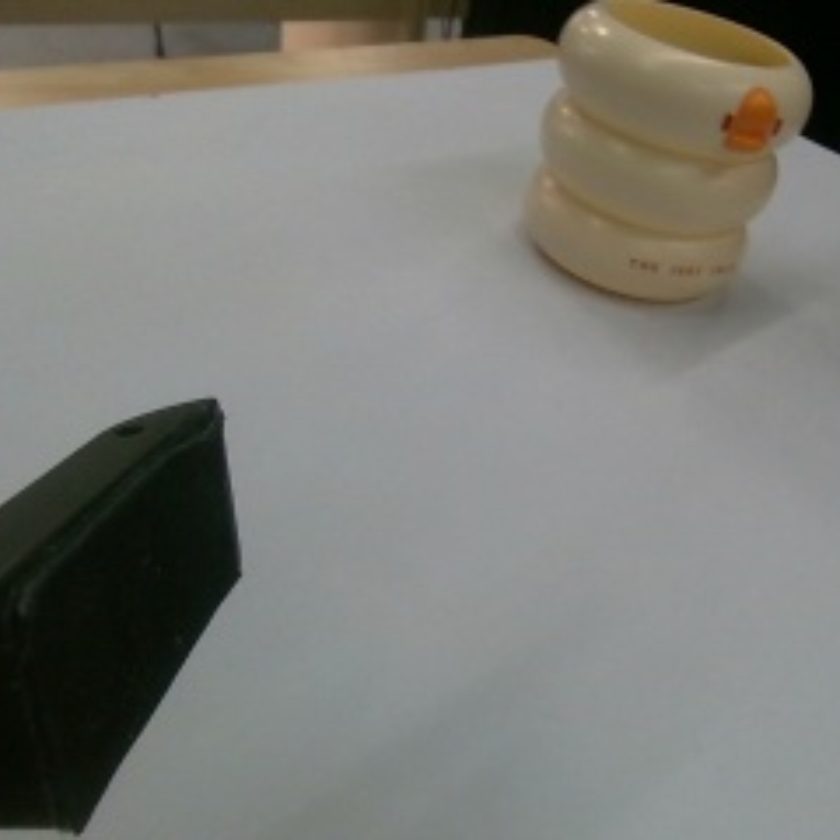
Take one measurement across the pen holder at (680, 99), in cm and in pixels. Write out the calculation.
Physical size: about 9.5 cm
Edges: (549, 115), (771, 189)
Size in pixels = sqrt((771 - 549)^2 + (189 - 115)^2) = 234 px
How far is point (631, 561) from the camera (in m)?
0.222
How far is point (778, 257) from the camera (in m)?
0.397
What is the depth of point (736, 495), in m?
0.253
